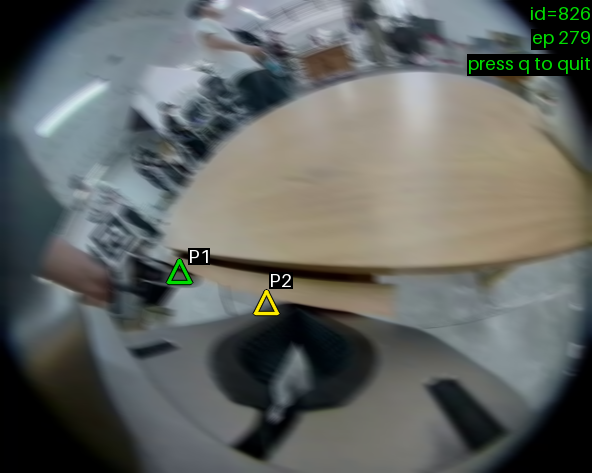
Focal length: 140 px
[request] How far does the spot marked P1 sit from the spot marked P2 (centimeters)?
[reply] about 47.5 cm
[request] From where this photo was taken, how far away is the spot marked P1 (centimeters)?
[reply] about 19.7 cm
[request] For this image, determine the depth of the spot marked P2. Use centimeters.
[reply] about 58.5 cm
